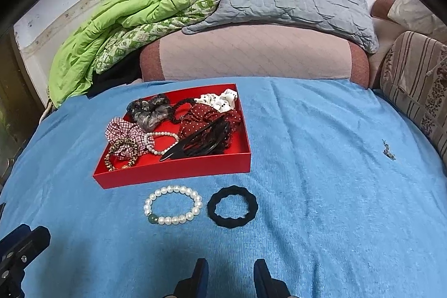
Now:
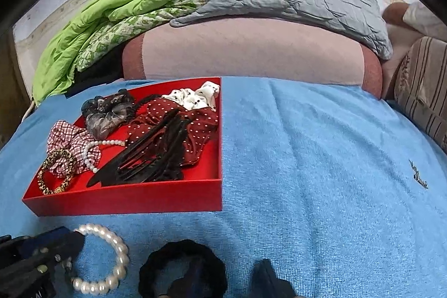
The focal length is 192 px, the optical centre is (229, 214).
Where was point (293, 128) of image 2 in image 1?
[290, 122]
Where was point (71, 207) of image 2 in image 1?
[145, 175]
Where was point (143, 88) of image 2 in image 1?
[176, 92]
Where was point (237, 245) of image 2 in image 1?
[261, 188]
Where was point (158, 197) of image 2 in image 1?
[214, 164]
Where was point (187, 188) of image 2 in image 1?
[232, 159]
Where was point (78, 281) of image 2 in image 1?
[162, 218]
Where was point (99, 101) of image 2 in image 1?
[143, 102]
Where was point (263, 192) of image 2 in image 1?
[273, 161]
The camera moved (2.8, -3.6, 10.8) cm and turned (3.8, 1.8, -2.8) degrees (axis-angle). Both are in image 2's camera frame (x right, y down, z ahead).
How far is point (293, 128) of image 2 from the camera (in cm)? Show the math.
In image 1: (290, 122)
Lens distortion: too large to triangulate
Depth by eye ~ 21.9 cm
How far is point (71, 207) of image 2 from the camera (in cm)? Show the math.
In image 1: (145, 175)
Lens distortion: too large to triangulate
Depth by eye ~ 13.6 cm
